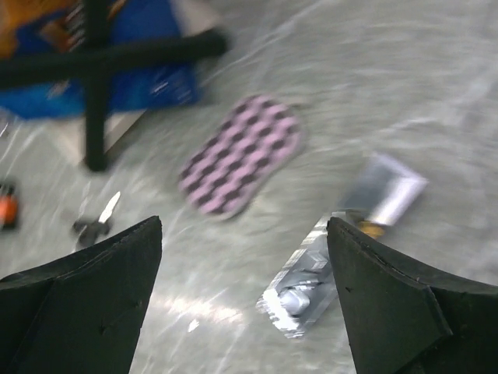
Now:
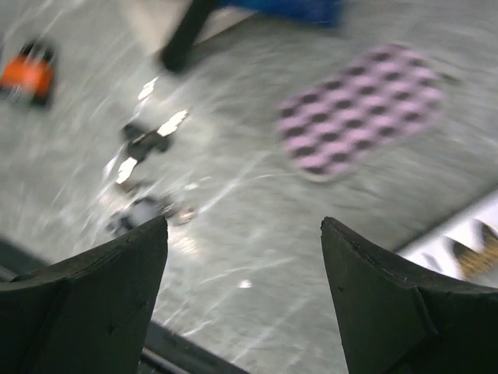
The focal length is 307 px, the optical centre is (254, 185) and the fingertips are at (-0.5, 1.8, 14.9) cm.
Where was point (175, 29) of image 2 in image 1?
[85, 140]
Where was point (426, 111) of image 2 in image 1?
[286, 137]
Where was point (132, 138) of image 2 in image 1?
[81, 232]
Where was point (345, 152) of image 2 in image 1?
[235, 189]
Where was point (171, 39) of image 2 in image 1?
[85, 148]
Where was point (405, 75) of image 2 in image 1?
[262, 115]
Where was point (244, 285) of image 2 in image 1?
[193, 326]
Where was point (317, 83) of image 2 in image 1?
[202, 144]
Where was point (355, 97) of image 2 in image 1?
[230, 145]
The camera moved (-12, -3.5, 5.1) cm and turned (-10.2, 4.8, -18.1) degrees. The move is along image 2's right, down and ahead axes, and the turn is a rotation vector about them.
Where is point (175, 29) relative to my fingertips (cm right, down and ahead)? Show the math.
Match in image 1: (85, 140)
Lens distortion: small
Corrected for the turn = (85, 140) rotated by (10.2, -4.8, 18.1) degrees = (73, 17)
Disparity in x = 73 - 175 = -102 px
Pixels from centre = 73 - 254 = -181 px
Depth = (focal length * move right - pixels from centre * move ahead) / disparity = (307 * (-12) - (-181) * 5.1) / (-102) = (-3684 - (-923.1)) / (-102) = -2760.9 / (-102) = 27.1 cm
Right of the camera = (x - centre x) * depth / focal length = (175 - 254) * 27.1 / 307 = -7.0 cm
Down from the camera = (y - centre y) * depth / focal length = (29 - 185) * 27.1 / 307 = -13.8 cm
Offset = (right, down, depth) - fingertips = (-7.0, -13.8, 27.1) - (-0.5, 1.8, 14.9) = (-6.5, -15.6, 12.2) cm
Would closing now pinch that exact spot? no
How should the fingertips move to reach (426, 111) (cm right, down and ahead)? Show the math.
Match in image 1: (286, 137)
Lens distortion: small
Corrected for the turn = (286, 137) rotated by (10.2, -4.8, 18.1) degrees = (284, 89)
Disparity in x = 284 - 426 = -142 px
Pixels from centre = 284 - 254 = 30 px
Depth = (focal length * move right - pixels from centre * move ahead) / disparity = (307 * (-12) - 30 * 5.1) / (-142) = (-3684 - 153) / (-142) = -3837 / (-142) = 27.0 cm
Right of the camera: about 15.3 cm
Down from the camera: about -6.5 cm
Offset = (right, down, depth) - fingertips = (15.3, -6.5, 27.0) - (-0.5, 1.8, 14.9) = (15.8, -8.3, 12.1) cm
Would closing now pinch that exact spot? no
